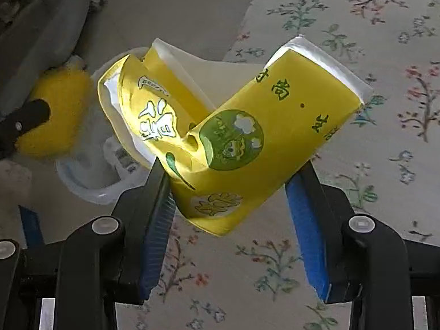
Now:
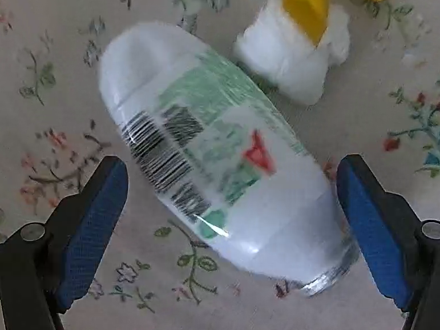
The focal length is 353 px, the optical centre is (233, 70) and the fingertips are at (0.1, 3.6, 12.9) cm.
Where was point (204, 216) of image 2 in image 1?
out of view
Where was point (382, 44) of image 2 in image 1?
out of view
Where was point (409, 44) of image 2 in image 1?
out of view
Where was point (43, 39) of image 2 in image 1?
[359, 167]
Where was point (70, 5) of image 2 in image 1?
[376, 140]
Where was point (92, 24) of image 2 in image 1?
[401, 154]
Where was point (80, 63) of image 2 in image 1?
[397, 182]
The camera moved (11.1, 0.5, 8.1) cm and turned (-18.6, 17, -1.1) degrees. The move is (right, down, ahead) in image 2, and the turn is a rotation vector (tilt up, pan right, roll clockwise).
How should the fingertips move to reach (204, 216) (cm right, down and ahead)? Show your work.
Match in image 1: out of view, so can't triangulate
Depth ≈ 9.9 cm
Right of the camera ≈ -0.9 cm
Down from the camera ≈ 4.4 cm
From the fingertips = (right, down, depth) − fingertips = (-0.9, 4.4, 9.9) − (0.1, 3.6, 12.9) = (-1.0, 0.8, -3.0) cm
If I closed now, would that point be between the fingertips? maybe
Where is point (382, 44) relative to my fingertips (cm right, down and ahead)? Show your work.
Match in image 1: out of view, so can't triangulate
Depth ≈ 13.8 cm
Right of the camera ≈ 6.2 cm
Down from the camera ≈ -1.1 cm
From the fingertips = (right, down, depth) − fingertips = (6.2, -1.1, 13.8) − (0.1, 3.6, 12.9) = (6.1, -4.7, 0.9) cm
If I closed now, would that point be between the fingertips? no
